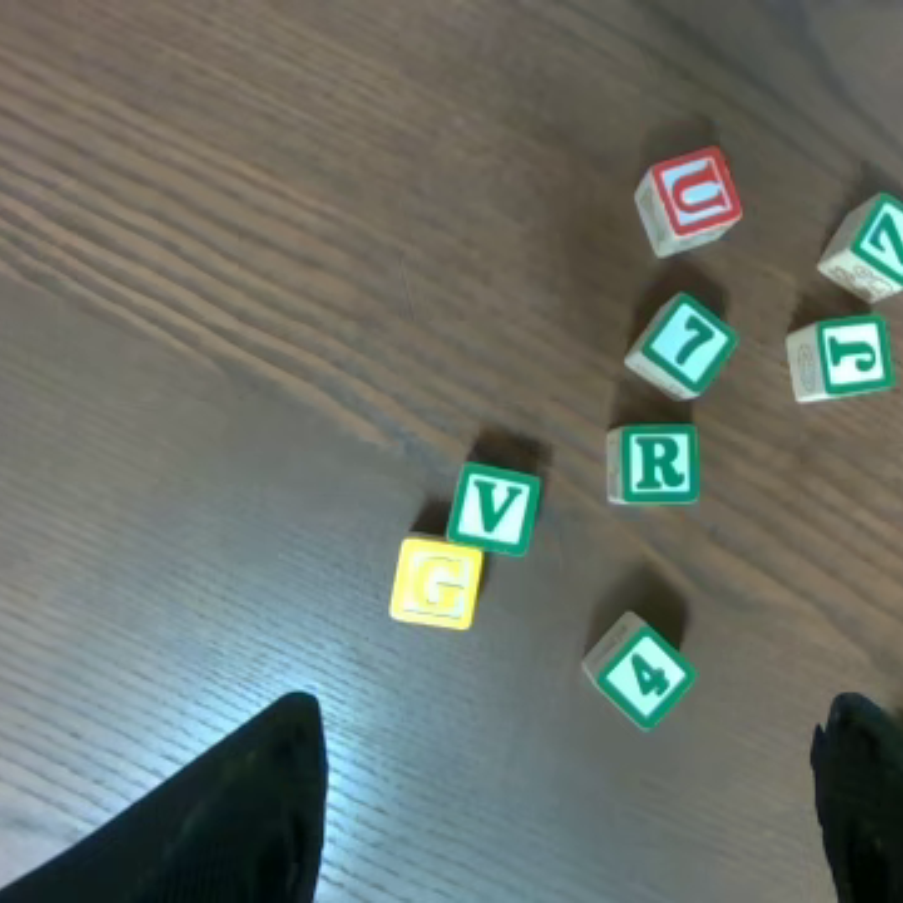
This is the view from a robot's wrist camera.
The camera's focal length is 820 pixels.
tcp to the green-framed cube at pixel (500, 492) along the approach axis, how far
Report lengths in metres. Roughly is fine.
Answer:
0.20
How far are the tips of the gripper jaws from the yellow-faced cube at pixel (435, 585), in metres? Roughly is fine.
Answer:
0.21
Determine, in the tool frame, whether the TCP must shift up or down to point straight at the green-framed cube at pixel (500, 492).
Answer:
down
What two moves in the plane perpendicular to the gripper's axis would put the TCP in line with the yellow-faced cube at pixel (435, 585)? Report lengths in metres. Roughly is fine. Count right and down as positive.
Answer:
(-0.05, 0.10)
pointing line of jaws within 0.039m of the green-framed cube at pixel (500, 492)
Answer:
No.
